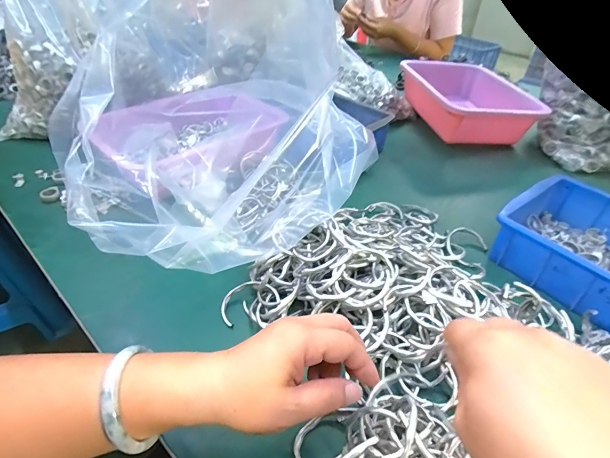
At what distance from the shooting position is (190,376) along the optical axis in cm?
23.3

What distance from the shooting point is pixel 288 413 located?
0.224m

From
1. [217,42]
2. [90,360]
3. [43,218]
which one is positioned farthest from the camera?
[217,42]

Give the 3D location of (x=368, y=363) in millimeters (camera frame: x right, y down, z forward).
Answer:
(44, 94, 254)

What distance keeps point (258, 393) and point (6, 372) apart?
0.544 feet

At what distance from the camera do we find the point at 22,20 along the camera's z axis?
592 millimetres

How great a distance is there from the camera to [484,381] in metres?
0.164

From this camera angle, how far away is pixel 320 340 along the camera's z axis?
0.240 metres

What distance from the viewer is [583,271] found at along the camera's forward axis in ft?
1.312

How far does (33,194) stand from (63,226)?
0.126 m

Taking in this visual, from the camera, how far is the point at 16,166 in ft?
2.010

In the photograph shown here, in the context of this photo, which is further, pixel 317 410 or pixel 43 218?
pixel 43 218

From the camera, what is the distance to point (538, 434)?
14.2cm

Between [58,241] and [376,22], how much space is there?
1120 mm

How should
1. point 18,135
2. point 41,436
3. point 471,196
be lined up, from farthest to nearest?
point 18,135 > point 471,196 > point 41,436

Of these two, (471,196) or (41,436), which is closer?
(41,436)

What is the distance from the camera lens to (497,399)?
15.7cm

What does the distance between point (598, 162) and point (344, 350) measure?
68.4cm

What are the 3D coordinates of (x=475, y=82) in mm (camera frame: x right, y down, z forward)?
(412, -354, 877)

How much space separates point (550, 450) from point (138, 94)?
0.737 metres

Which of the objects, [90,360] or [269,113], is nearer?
[90,360]

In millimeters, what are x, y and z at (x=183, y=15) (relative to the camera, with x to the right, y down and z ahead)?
(-317, -555, 944)

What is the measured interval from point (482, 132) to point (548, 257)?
1.198ft
